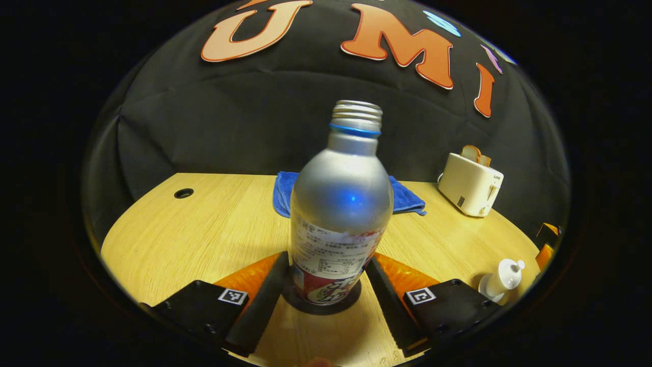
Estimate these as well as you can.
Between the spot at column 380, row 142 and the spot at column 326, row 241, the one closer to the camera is the spot at column 326, row 241.
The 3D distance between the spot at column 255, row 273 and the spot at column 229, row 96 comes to 15.1in.
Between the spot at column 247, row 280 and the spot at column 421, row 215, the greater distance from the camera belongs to the spot at column 421, row 215.
